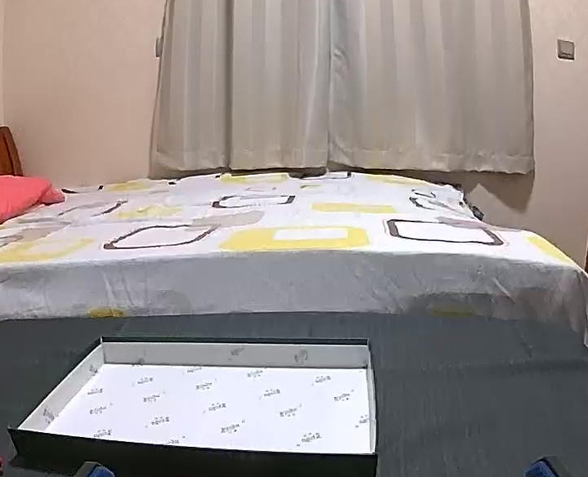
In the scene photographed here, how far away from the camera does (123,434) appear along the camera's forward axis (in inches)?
16.80

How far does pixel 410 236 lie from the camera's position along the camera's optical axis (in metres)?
0.90

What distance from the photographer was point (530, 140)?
6.656 feet

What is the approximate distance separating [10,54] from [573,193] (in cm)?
290.3

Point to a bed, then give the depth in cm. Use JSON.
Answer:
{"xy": [191, 246], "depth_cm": 88.8}

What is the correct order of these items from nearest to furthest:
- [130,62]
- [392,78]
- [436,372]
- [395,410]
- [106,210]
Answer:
[395,410], [436,372], [106,210], [392,78], [130,62]

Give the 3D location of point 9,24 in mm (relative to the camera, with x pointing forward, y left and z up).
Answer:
(2199, 1503, 1208)

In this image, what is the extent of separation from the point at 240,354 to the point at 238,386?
0.166 feet

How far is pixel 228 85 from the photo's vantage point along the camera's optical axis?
6.987 feet

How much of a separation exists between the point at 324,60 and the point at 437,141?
59.1cm

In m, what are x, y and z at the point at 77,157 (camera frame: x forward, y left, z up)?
(2.317, 1.068, 0.436)

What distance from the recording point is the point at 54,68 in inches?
88.16

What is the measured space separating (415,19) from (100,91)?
146.6cm

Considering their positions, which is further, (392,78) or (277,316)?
(392,78)

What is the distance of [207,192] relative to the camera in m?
1.71

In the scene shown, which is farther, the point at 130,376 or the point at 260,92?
the point at 260,92

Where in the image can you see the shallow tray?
(195,447)

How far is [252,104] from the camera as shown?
6.895ft

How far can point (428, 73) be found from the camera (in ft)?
6.57
